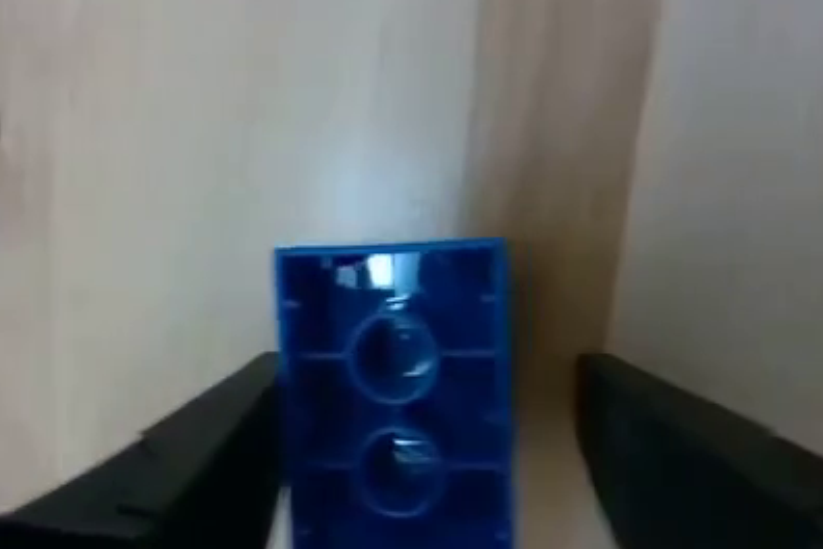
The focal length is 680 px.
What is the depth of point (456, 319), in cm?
9.0
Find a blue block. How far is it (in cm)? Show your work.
Pixel: (391, 306)
Endpoints: (284, 420), (511, 414)
Size in pixels = sqrt((511 - 284)^2 + (420 - 414)^2) = 227 px
Actual size ≈ 3.1 cm
Distance from the camera = focal length * actual size / size in pixels = 680 * 3.1 / 227 = 9.3 cm
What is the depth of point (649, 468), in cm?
8.2
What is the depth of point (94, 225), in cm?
12.1
